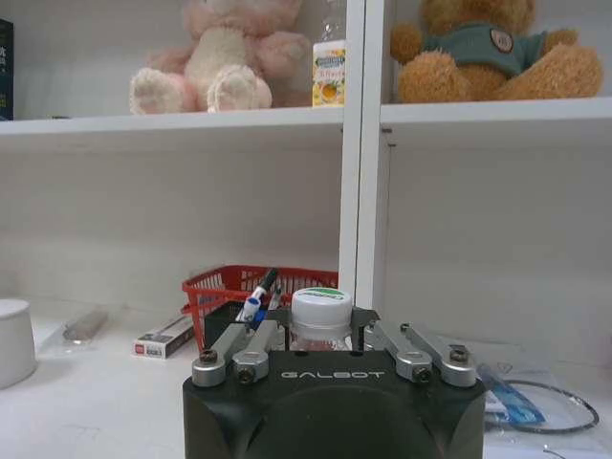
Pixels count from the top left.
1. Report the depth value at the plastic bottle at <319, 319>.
About 19.0 centimeters from the camera.
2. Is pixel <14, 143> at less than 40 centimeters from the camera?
no
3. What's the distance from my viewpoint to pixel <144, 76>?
About 46.6 centimeters from the camera.
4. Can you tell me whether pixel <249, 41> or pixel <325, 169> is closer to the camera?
It looks like pixel <249, 41> is nearer.
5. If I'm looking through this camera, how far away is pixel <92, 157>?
That's 77.6 centimeters.
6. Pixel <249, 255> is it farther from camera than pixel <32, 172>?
no
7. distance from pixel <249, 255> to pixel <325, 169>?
About 21.4 centimeters.
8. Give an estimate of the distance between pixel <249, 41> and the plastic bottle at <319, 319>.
~49.4 centimeters
